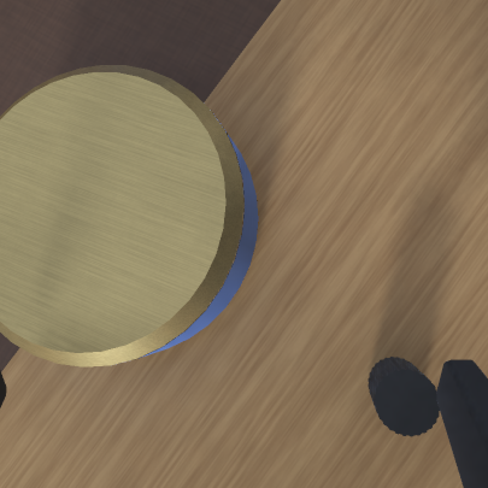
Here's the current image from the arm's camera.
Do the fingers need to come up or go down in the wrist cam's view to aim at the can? Up.
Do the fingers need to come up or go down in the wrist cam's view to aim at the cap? Down.
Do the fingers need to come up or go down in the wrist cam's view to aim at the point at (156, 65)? Up.
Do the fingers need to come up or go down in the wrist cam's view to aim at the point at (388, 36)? Up.
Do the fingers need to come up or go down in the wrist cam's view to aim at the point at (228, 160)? Up.
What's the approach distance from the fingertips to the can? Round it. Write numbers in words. Three centimetres.
